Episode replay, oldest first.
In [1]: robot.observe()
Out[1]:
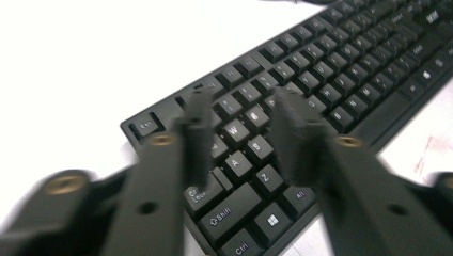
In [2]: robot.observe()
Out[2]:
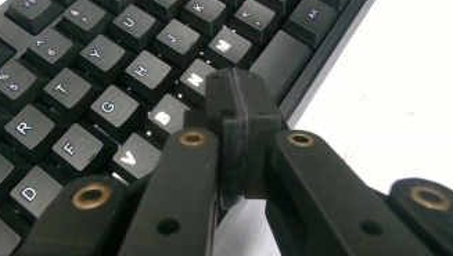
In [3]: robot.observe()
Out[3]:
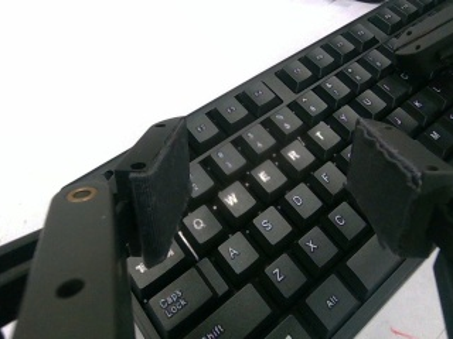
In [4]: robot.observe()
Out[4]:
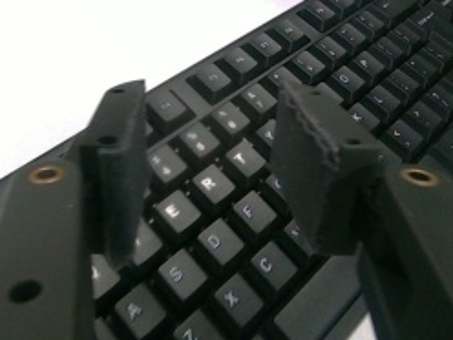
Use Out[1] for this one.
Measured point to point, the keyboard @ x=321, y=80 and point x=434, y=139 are 11 cm apart.
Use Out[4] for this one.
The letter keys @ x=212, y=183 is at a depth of 16 cm.
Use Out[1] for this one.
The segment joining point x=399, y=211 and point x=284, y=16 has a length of 25 cm.
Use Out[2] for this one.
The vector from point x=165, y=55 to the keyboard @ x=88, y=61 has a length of 3 cm.
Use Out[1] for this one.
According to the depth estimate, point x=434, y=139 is 19 cm from the camera.
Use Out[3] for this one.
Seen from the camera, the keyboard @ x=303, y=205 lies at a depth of 14 cm.
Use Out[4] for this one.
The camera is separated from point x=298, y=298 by 15 cm.
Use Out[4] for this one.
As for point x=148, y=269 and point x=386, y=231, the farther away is point x=148, y=269.
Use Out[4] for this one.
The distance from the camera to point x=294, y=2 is 26 cm.
